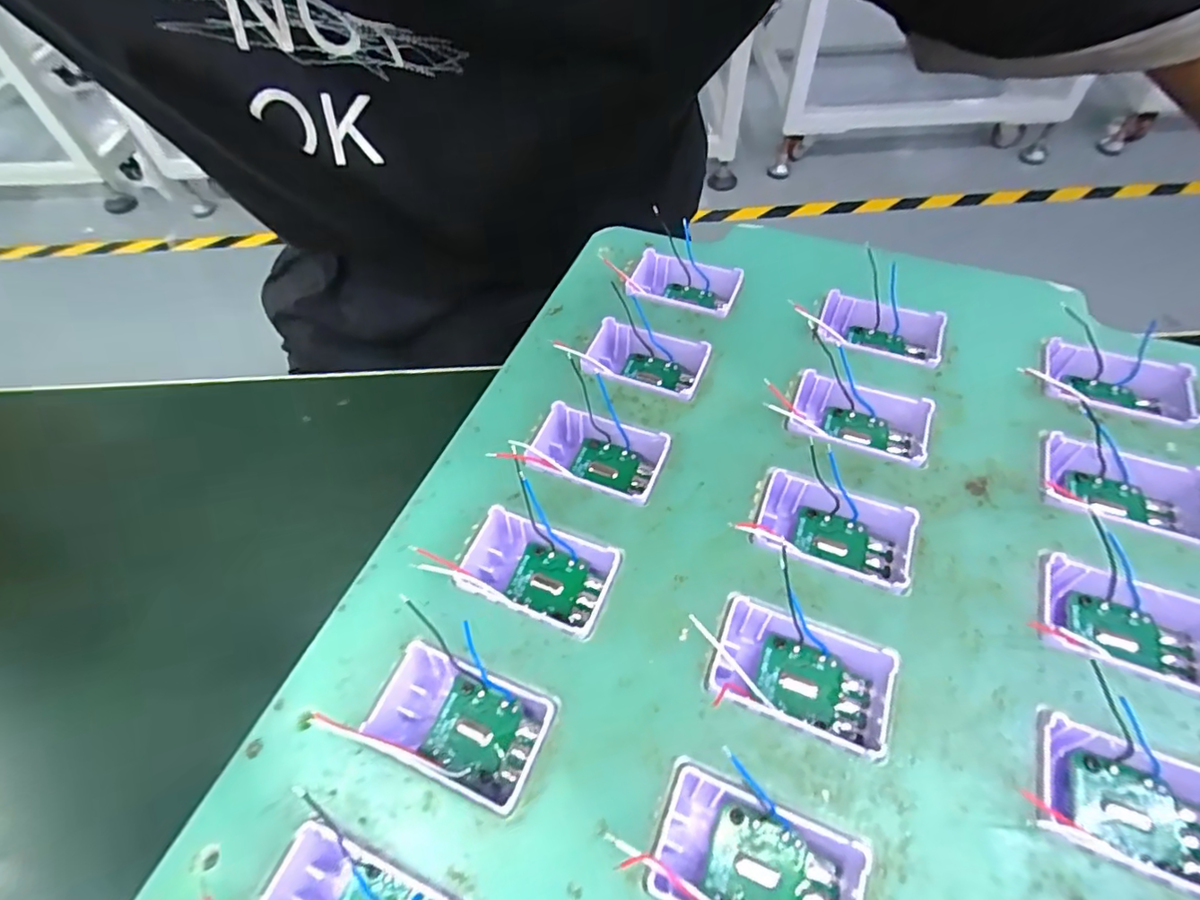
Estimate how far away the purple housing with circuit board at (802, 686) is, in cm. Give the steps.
Edges: (717, 640), (890, 705)
Physical size: about 3.5 cm
Size in the image = sqrt((890 - 717)^2 + (705 - 640)^2) = 185 px
Focal length: about 580 px
Depth = focal length * physical size / size in the image = 580 * 3.5 / 185 = 11.0 cm
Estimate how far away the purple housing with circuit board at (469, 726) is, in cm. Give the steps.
Edges: (382, 691), (535, 759)
Physical size: about 3.1 cm
Size in the image = sqrt((535 - 382)^2 + (759 - 691)^2) = 167 px
Depth = focal length * physical size / size in the image = 580 * 3.1 / 167 = 10.8 cm
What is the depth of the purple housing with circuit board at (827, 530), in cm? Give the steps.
Edges: (758, 506), (912, 552)
Physical size: about 3.5 cm
Size in the image = sqrt((912 - 758)^2 + (552 - 506)^2) = 161 px
Depth = focal length * physical size / size in the image = 580 * 3.5 / 161 = 12.6 cm
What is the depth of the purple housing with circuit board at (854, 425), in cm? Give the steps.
Edges: (793, 400), (929, 436)
Physical size: about 3.5 cm
Size in the image = sqrt((929 - 793)^2 + (436 - 400)^2) = 141 px
Depth = focal length * physical size / size in the image = 580 * 3.5 / 141 = 14.4 cm
